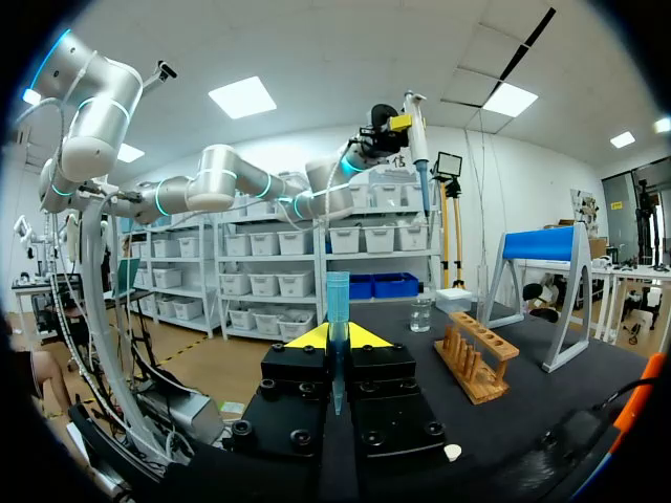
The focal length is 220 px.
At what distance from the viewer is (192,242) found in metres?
2.189

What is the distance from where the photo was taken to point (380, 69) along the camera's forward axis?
156.8 centimetres

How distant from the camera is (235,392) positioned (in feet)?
3.935

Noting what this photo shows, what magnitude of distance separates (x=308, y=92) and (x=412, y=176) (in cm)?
156.7

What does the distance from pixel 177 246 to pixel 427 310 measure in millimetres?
3186

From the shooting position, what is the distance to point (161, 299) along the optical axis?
241.8cm

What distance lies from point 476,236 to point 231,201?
9.077 ft

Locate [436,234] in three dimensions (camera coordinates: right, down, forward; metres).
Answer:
(1.093, -0.115, 2.334)

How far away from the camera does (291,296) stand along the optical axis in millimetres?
2110

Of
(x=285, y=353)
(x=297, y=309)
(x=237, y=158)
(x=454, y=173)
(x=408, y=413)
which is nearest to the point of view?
(x=408, y=413)

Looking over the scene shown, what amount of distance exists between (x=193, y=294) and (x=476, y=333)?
2809mm

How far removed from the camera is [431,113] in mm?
2256

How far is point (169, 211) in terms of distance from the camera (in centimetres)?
54.4

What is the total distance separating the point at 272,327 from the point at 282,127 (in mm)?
2466

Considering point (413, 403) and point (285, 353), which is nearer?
point (413, 403)

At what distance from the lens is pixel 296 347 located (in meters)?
0.116

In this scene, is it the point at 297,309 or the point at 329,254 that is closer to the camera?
the point at 329,254

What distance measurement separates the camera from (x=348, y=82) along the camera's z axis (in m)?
1.781

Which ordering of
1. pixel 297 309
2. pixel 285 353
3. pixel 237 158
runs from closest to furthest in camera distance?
pixel 285 353
pixel 237 158
pixel 297 309

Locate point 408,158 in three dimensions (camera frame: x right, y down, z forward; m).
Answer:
(0.863, -1.080, 2.553)

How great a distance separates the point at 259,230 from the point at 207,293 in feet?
3.445

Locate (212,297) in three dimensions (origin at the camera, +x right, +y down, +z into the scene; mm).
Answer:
(-1635, 676, 2445)
